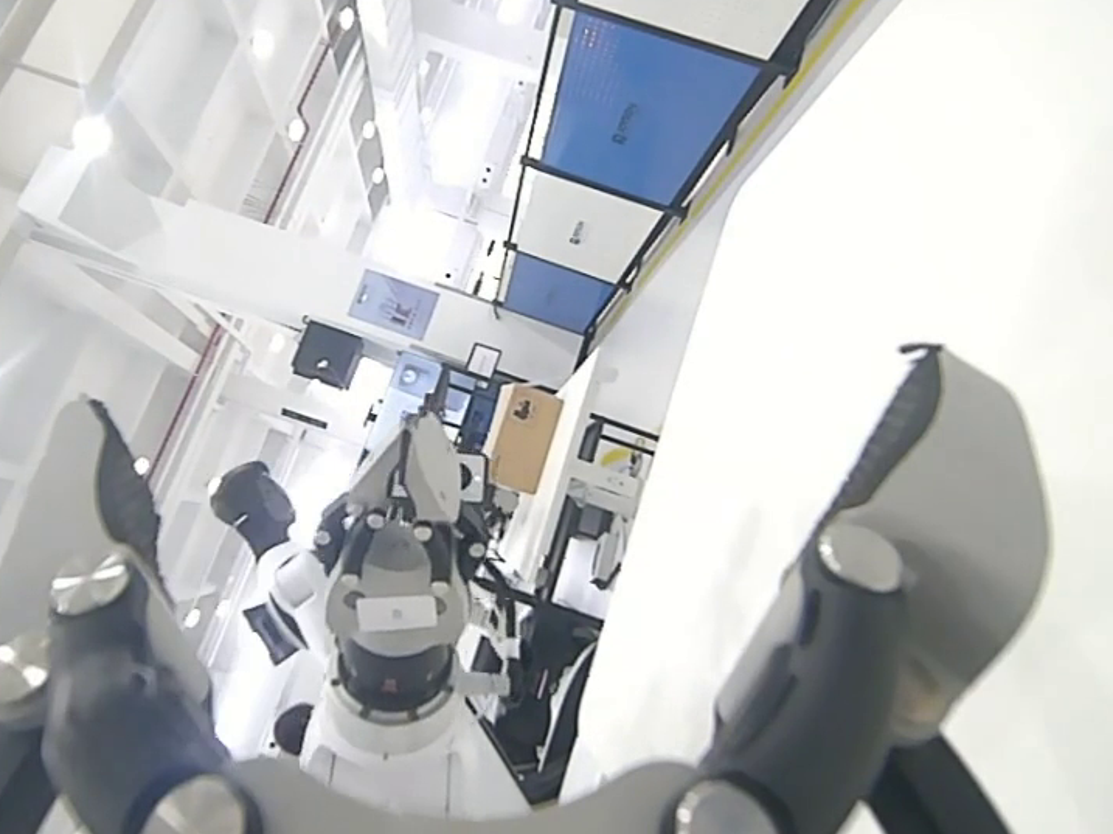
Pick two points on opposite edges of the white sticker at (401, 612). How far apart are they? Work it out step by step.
Actual span ≈ 4.3 cm
Edges: (358, 615), (438, 610)
Span in pixels = sqrt((438 - 358)^2 + (615 - 610)^2) = 80 px
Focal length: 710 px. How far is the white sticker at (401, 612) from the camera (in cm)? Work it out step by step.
Distance = focal length * actual span / span in pixels = 710 * 4.3 / 80 = 38.2 cm
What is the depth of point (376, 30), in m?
7.280
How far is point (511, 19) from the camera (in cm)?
717.6
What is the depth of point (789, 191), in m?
0.601
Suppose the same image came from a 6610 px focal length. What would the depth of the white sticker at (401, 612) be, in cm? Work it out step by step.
Distance = focal length * actual span / span in pixels = 6610 * 4.3 / 80 = 355.3 cm
